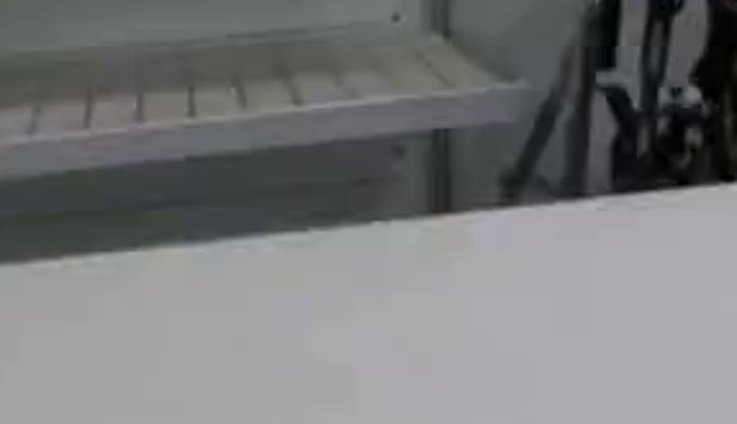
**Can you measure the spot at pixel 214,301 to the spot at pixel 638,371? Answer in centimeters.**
19.4 centimetres

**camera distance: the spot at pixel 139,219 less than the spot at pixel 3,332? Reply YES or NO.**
NO

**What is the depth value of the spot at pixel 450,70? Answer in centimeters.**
104.7 centimetres

